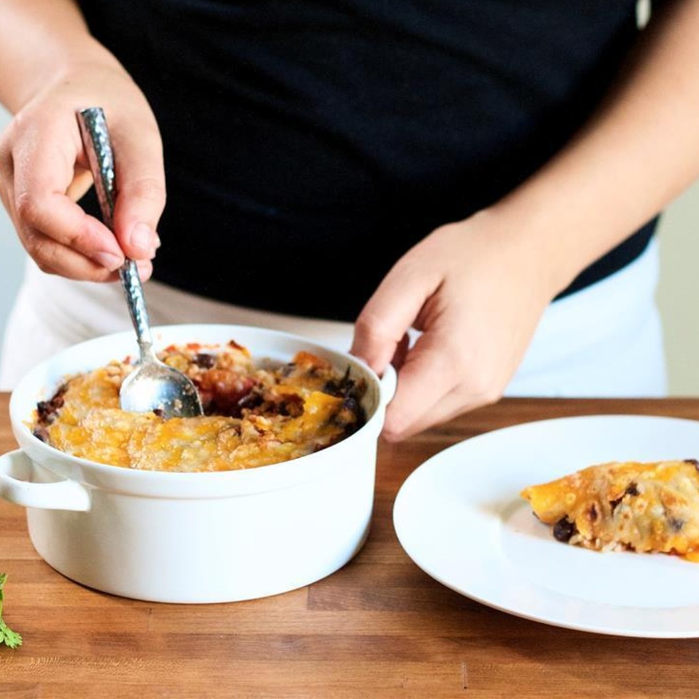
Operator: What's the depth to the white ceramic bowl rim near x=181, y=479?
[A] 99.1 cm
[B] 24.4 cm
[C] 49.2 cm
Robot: [A]
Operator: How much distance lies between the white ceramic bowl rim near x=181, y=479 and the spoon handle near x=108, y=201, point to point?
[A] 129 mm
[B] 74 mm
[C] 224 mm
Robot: [C]
